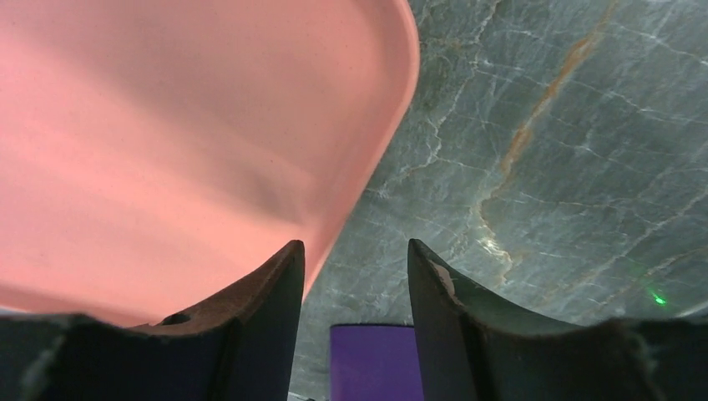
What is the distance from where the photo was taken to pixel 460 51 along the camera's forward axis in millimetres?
116

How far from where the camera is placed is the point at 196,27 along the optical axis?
0.372ft

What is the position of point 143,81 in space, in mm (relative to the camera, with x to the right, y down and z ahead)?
(-75, -42, 124)

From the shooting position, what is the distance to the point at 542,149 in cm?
13.7

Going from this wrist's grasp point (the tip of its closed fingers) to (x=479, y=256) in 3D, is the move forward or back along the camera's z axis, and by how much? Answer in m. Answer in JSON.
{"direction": "forward", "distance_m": 0.027}

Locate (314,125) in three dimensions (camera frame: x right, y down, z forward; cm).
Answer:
(-1.7, -2.8, 13.4)

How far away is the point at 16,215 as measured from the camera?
0.549 feet

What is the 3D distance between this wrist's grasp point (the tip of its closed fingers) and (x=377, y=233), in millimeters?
22

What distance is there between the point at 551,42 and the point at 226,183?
130 mm

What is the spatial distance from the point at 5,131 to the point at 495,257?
21.4cm

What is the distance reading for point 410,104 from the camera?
128mm

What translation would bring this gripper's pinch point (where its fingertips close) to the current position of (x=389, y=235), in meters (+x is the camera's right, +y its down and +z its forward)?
(0.016, -0.003, 0.020)

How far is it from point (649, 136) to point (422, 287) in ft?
0.339

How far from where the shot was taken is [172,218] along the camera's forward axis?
0.164 metres

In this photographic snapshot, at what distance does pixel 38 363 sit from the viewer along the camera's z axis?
3.2cm

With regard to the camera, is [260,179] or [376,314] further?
[376,314]

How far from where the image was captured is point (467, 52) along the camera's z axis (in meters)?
0.116

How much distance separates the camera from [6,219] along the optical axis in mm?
169

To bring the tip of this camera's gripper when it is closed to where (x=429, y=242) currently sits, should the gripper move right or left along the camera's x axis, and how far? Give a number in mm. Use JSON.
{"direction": "right", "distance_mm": 35}

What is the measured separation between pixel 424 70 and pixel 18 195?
182 mm

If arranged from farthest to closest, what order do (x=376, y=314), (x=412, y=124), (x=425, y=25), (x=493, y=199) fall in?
1. (x=376, y=314)
2. (x=493, y=199)
3. (x=412, y=124)
4. (x=425, y=25)

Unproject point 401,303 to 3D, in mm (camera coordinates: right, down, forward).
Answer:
(23, 57, 203)

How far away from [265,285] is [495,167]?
9.9cm

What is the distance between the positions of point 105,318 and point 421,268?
0.209 metres

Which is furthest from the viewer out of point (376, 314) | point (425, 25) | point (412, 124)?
point (376, 314)

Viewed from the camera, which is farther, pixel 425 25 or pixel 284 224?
pixel 284 224

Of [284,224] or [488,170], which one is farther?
[284,224]
